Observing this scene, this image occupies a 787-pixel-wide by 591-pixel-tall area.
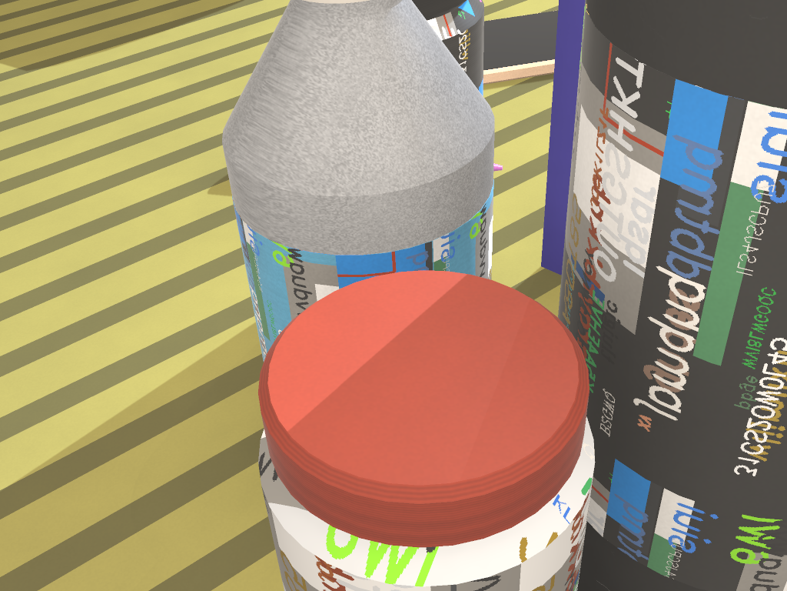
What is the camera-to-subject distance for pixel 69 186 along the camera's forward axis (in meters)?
0.425

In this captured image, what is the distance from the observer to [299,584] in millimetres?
164

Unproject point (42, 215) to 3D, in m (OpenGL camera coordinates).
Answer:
(-0.160, 0.037, -0.406)

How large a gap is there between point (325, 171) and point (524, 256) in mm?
181

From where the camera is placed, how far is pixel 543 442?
142 millimetres

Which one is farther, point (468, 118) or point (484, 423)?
point (468, 118)

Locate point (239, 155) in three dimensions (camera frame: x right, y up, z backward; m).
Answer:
(-0.036, 0.033, -0.208)

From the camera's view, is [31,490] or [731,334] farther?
[31,490]

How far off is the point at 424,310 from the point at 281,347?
0.092 ft

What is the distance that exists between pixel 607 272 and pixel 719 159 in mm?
37

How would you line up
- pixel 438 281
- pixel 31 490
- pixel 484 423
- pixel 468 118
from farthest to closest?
pixel 31 490, pixel 468 118, pixel 438 281, pixel 484 423

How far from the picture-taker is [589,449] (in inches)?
6.49

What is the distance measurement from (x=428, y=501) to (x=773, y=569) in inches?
3.70

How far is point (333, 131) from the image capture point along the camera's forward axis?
195 mm

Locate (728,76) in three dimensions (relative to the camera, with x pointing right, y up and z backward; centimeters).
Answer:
(4.9, 3.2, -13.0)

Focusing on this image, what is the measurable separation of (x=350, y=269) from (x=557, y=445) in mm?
81

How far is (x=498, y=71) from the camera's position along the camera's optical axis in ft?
1.589

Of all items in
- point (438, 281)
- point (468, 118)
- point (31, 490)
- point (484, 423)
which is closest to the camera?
point (484, 423)

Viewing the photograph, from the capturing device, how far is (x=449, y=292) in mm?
173

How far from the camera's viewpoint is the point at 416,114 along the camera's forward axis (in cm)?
19.7

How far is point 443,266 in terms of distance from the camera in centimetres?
21.6

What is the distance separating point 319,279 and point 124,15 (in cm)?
45.6
